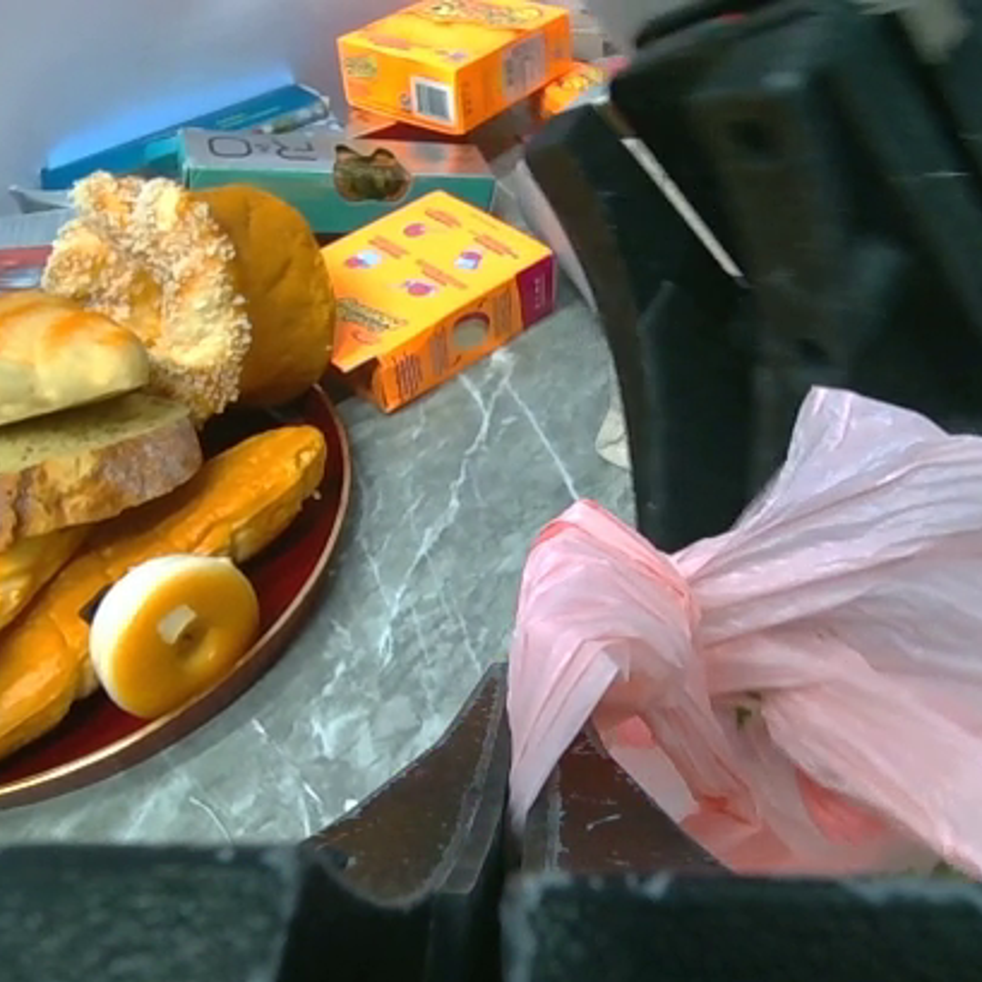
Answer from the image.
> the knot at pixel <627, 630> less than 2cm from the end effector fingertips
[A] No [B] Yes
A
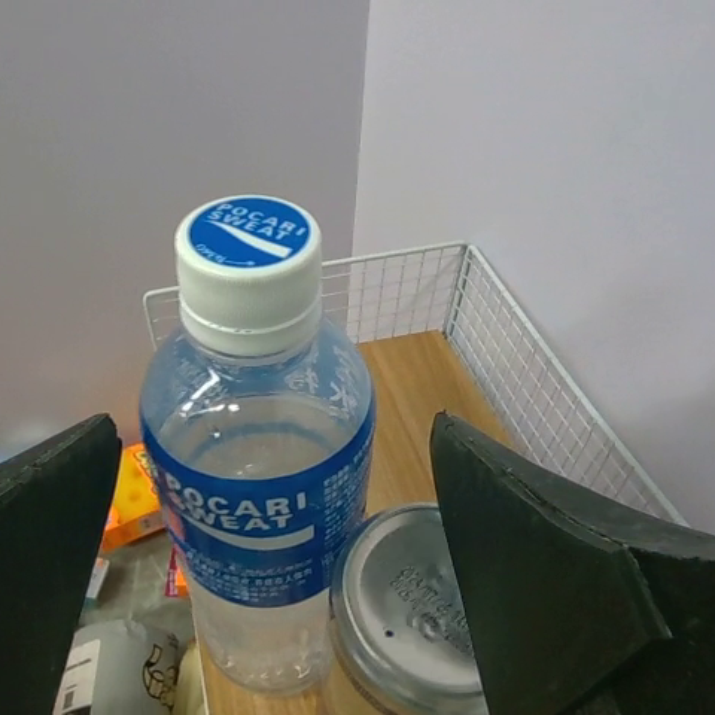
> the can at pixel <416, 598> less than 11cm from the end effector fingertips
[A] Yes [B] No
A
